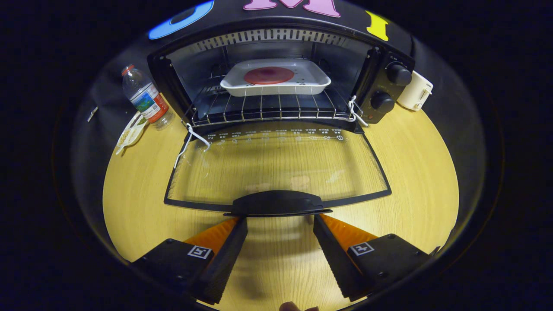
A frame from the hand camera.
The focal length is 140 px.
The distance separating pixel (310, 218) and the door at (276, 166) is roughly 8.6 cm.
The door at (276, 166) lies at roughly 18.3 cm from the camera.
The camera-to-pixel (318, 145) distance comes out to 19.8 cm.
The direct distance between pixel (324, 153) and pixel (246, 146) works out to 11.1 cm.
